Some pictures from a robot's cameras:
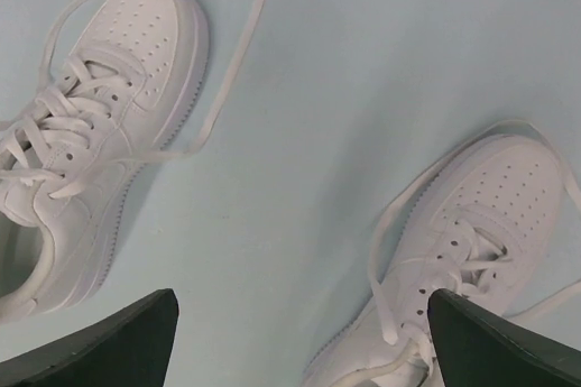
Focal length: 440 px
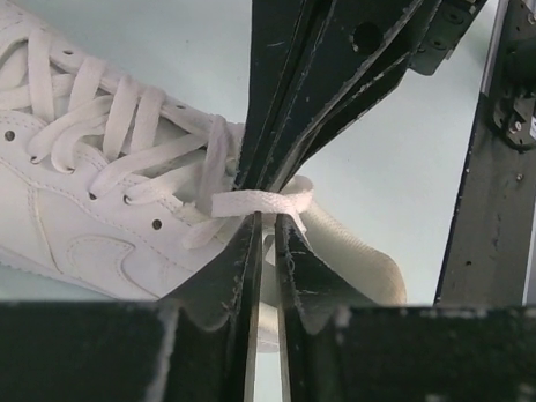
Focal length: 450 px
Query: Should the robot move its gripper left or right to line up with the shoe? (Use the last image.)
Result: left
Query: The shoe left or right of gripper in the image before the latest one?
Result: left
